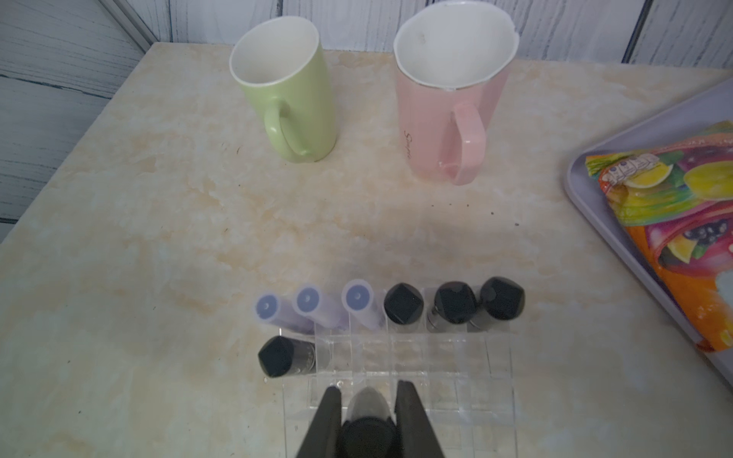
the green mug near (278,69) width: 7.2 centimetres
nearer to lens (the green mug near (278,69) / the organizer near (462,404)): the organizer
